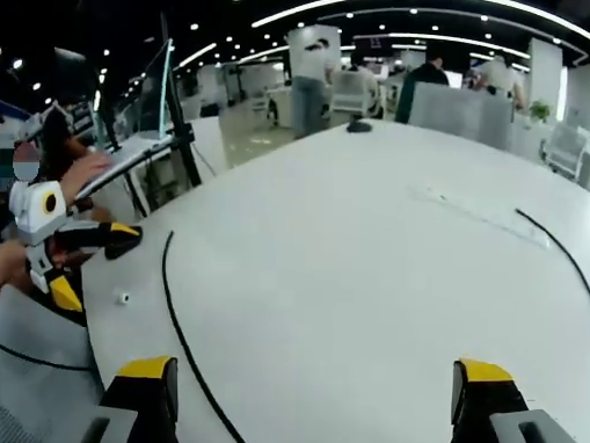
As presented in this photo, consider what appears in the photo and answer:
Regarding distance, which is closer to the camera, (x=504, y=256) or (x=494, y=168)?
(x=504, y=256)

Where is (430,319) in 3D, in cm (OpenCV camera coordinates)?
(14.6, 10.3, 22.1)

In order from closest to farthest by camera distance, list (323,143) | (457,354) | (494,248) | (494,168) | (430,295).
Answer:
(457,354) → (430,295) → (494,248) → (494,168) → (323,143)

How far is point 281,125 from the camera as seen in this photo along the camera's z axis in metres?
3.881

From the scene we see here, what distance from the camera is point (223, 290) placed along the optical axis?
0.299 metres

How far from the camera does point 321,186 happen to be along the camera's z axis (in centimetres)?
49.7

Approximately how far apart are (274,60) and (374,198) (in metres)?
5.696

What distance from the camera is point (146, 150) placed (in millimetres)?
467

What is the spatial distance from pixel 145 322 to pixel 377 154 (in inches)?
25.03

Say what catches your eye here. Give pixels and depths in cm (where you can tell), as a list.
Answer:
- cable (177, 327)
- gland (124, 297): 30.2 cm

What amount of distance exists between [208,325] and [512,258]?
1.442 ft

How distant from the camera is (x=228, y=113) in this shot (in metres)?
4.690

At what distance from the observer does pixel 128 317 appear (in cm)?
27.2

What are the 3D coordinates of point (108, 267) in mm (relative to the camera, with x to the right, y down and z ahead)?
(-367, 79, 373)

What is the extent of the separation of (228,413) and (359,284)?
0.204m

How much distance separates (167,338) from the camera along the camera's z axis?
243 mm

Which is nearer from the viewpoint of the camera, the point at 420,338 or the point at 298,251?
the point at 420,338

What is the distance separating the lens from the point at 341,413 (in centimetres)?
16.0
